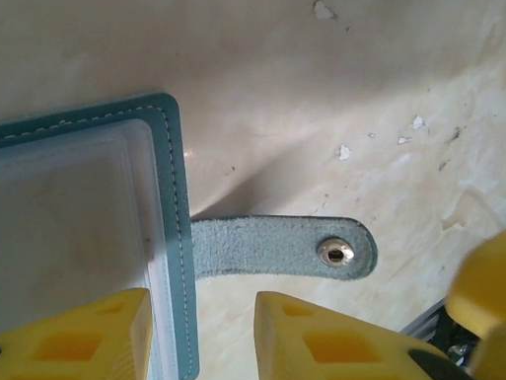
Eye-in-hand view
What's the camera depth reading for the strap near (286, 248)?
It's about 0.118 m away.
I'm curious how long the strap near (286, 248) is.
0.054 m, roughly.
